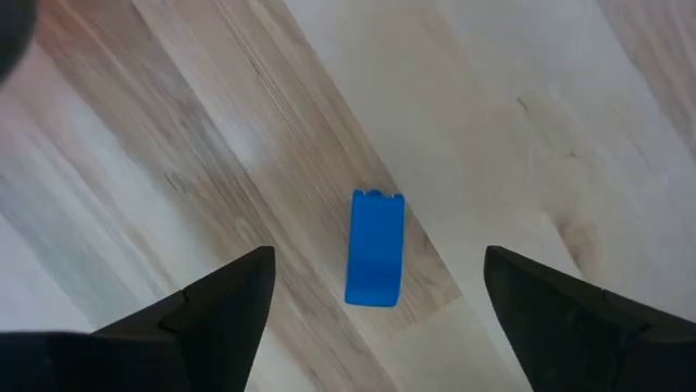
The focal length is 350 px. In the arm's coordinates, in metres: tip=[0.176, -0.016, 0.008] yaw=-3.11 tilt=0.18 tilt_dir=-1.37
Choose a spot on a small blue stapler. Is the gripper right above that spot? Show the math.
Small blue stapler: pixel (377, 249)
Going straight down, the gripper lands at: (382, 256)
Gap right in the picture ≈ -0.002 m
Gap up in the picture ≈ 0.002 m
Picture right, in the arm's axes = (cos(yaw), sin(yaw)) = (cos(-3.11), sin(-3.11)) = (-1.000, -0.032)
Picture up, in the arm's axes = (-sin(yaw), cos(yaw)) = (0.032, -1.000)
Move = gap right × picture right + gap up × picture up = -0.002 × (-1.000, -0.032) + 0.002 × (0.032, -1.000) = (0.002, -0.002) m
Goal = tip + move = (0.176, -0.016) + (0.002, -0.002) = (0.178, -0.018) m
Distance to move = √(0.002² + (-0.002)²) = 0.003 m
Lined up (within 0.02 m)? 0.003 < 0.02, so yes
